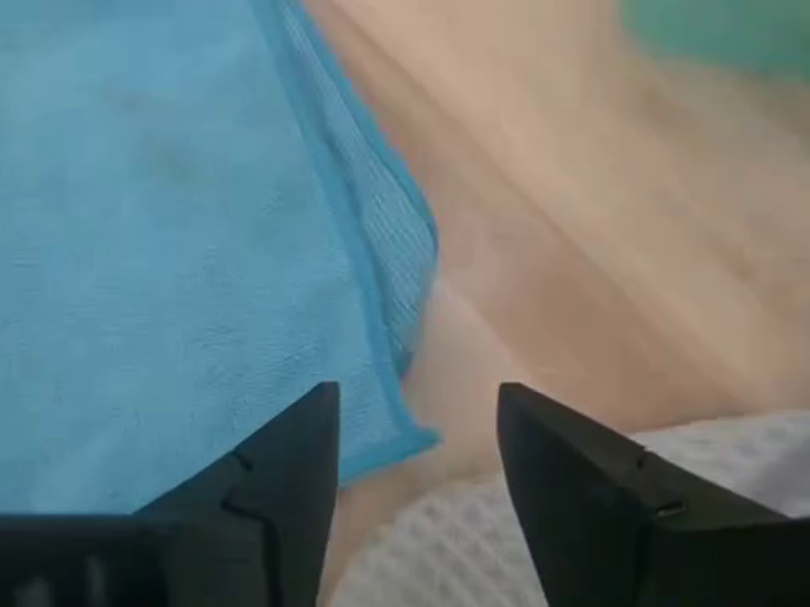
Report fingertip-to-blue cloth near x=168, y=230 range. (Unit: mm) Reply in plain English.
It's 109 millimeters.

